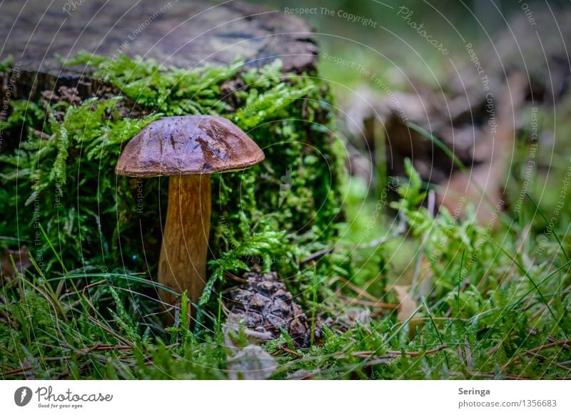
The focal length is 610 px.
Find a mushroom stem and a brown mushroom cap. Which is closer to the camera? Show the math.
Mushroom stem: at (185, 237), depth: about 31.1 cm
Brown mushroom cap: at (188, 148), depth: about 27.1 cm
Compare the depths: 27.1 < 31.1
Answer: brown mushroom cap
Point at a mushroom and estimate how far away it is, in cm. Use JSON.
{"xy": [187, 187], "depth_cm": 30.5}
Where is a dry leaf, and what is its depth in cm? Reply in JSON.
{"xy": [407, 309], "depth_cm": 35.2}
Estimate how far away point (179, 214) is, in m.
0.309
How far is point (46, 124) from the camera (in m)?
0.339
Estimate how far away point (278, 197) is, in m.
0.374
